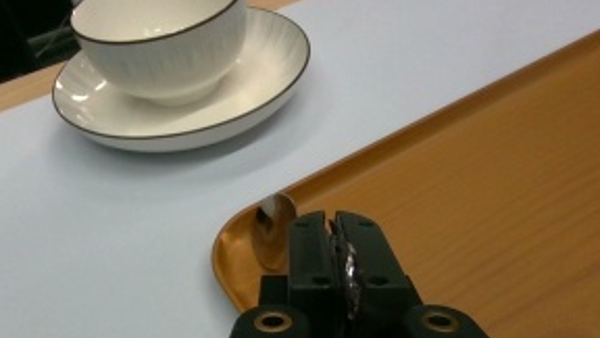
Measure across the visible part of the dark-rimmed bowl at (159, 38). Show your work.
Actual size ≈ 9.7 cm
Edges: (82, 43), (242, 43)
Size in the image = 242 - 82 = 160 px
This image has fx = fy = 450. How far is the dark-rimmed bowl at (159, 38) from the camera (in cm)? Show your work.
Distance = focal length · actual size / size in the image = 450 · 9.7 / 160 = 27.3 cm
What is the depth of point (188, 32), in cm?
25.8
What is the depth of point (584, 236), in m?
0.220
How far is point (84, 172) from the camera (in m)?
0.296
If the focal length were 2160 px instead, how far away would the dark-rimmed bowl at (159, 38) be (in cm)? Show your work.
Distance = focal length · actual size / size in the image = 2160 · 9.7 / 160 = 130.9 cm
